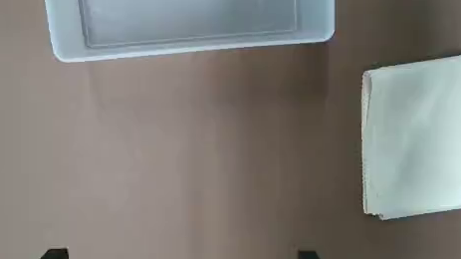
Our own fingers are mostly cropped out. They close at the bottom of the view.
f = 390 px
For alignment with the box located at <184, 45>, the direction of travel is left.
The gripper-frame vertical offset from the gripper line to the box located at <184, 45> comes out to 115 millimeters up.
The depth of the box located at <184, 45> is 487 millimeters.
